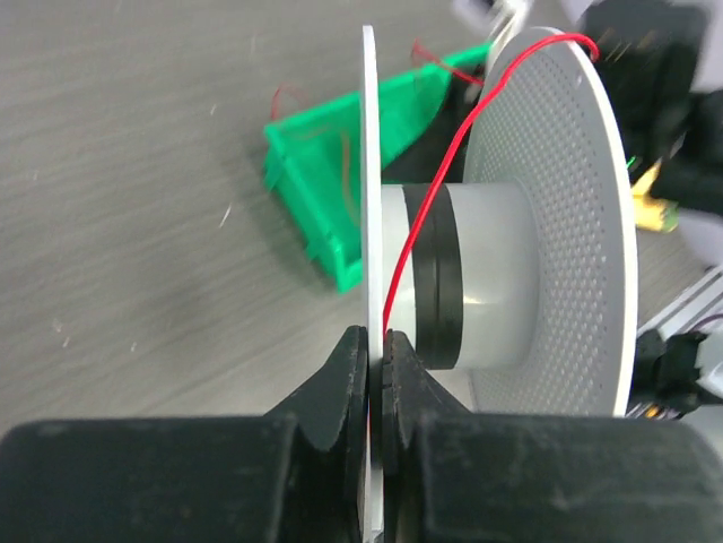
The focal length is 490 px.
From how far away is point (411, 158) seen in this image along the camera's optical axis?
0.40 m

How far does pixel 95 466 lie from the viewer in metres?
0.03

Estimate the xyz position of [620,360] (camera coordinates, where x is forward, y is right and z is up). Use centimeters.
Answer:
(11.7, 6.4, -2.2)

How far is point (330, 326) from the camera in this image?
54.2cm

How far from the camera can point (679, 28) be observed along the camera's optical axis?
10.12 inches

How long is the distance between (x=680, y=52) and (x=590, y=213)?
20.3 centimetres

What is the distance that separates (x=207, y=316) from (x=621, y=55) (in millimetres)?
415

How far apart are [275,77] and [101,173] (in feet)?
0.74

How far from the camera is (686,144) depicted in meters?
0.31

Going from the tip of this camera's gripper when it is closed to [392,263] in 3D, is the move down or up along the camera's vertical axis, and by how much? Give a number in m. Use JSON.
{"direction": "up", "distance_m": 0.022}

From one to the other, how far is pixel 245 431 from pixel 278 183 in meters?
0.52

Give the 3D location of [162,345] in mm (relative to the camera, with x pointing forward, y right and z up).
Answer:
(478, -193, -72)

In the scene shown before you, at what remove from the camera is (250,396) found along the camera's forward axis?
0.50m

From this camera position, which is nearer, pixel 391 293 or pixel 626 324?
pixel 626 324

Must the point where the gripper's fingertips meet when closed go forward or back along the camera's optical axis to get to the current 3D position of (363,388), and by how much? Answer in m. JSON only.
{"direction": "back", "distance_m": 0.054}

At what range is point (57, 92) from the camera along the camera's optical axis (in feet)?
1.62

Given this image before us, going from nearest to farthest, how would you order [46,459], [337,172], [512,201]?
1. [46,459]
2. [512,201]
3. [337,172]

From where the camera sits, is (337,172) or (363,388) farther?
(337,172)

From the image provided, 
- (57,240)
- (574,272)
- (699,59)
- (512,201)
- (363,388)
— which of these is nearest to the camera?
(363,388)

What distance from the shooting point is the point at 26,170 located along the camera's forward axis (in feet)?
1.54

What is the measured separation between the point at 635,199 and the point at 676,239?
13.2 centimetres

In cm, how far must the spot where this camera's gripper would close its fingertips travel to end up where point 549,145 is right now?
8.2

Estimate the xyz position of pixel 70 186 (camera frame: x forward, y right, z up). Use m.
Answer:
(0.481, -0.281, 0.082)

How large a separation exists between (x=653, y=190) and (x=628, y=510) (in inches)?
13.76

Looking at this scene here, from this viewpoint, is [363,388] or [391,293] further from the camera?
[391,293]

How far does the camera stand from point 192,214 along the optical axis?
515 mm

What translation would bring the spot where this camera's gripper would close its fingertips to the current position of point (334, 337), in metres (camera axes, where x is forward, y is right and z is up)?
(0.392, -0.032, -0.054)
